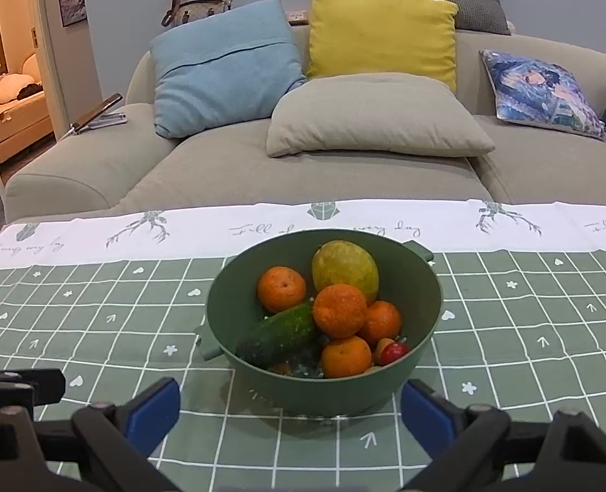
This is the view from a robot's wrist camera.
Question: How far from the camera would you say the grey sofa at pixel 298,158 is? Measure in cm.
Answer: Approx. 80.3 centimeters.

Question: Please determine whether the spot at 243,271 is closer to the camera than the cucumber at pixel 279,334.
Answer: No.

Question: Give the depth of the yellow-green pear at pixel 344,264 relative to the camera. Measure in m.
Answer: Approx. 0.367 meters.

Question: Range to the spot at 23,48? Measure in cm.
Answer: Approx. 372.7 centimeters.

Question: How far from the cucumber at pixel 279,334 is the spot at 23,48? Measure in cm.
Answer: Approx. 542.2 centimeters.

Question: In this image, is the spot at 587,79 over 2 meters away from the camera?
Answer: No.

